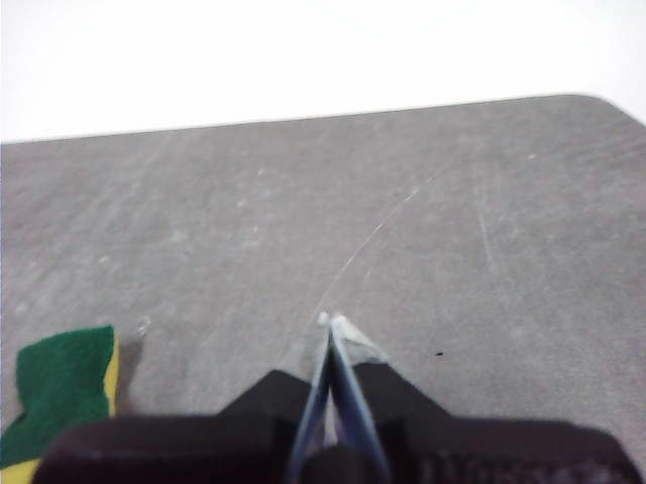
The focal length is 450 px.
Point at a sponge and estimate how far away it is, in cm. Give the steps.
Position in the image: (66, 375)
Endpoints: (21, 401), (114, 409)
Apparent size = sqrt((114 - 21)^2 + (409 - 401)^2) = 93 px
Physical size: about 6.0 cm
Depth = focal length * physical size / apparent size = 450 * 6.0 / 93 = 29.0 cm
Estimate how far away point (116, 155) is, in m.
0.704
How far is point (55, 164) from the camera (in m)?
0.694
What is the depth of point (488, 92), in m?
0.773
